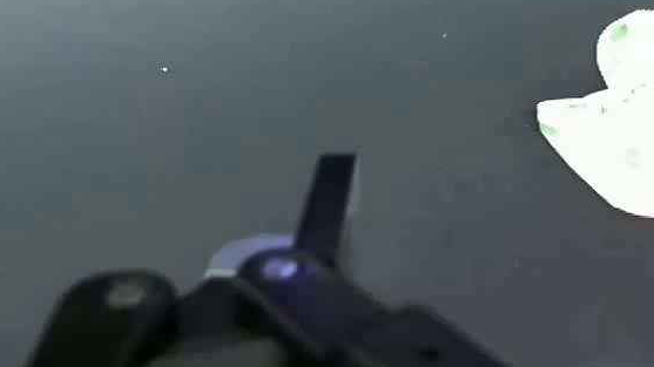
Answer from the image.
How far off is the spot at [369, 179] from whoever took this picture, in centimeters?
62.0 centimeters.
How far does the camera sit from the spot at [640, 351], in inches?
24.5 inches.
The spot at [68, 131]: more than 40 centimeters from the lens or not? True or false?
True.
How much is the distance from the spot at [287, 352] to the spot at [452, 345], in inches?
1.0 inches.
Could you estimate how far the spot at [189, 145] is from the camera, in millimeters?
637 millimeters.
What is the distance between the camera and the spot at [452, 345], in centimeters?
9.4 centimeters.
